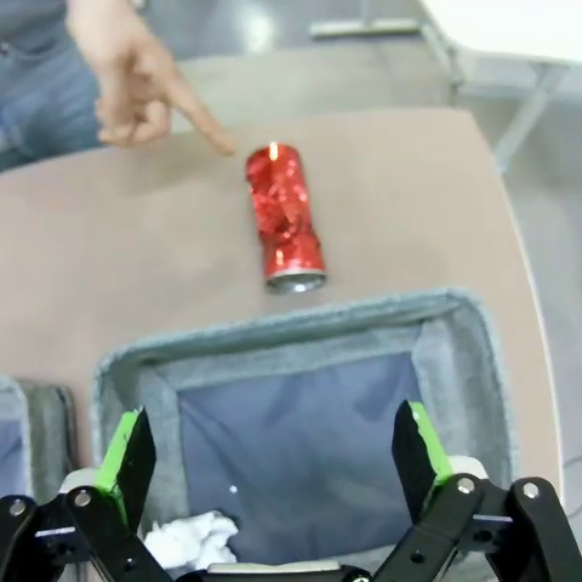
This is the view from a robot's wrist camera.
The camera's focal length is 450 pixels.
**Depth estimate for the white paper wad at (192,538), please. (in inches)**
~12 in.

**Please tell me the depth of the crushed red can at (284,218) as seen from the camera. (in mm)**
~361 mm.

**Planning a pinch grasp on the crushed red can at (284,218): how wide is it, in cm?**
~5 cm.

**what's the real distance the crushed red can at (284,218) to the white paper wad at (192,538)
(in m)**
~0.26 m.

